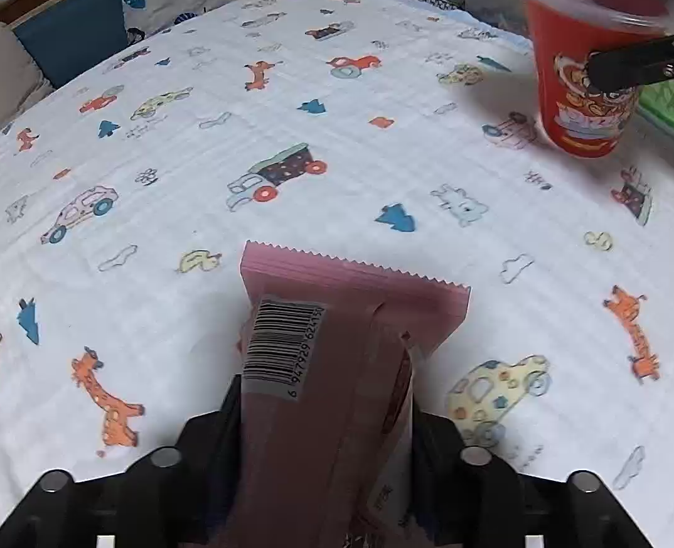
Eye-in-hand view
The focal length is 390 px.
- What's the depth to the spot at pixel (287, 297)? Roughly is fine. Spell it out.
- Twelve centimetres.
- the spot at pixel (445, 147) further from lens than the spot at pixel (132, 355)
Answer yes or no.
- Yes.
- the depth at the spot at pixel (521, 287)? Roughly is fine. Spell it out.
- Fifteen centimetres.
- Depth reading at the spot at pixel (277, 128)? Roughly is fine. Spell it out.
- Twenty-two centimetres.
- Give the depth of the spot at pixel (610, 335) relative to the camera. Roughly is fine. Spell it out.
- Fourteen centimetres.
